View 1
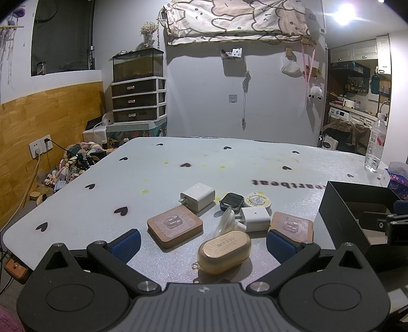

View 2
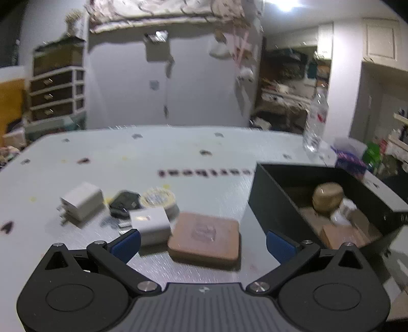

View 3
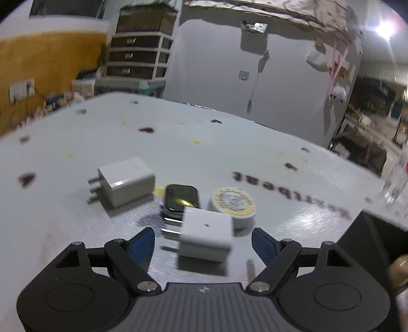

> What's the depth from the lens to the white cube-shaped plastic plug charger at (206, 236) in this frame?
~14.1 centimeters
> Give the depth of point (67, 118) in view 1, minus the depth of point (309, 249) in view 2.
84.4 centimeters
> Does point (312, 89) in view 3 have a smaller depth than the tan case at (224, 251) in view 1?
nope
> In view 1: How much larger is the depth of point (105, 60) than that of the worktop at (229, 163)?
~56.1 centimeters
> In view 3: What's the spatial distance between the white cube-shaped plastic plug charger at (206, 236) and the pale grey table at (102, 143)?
~24.0 centimeters
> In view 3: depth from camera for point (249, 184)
~26.5 centimeters
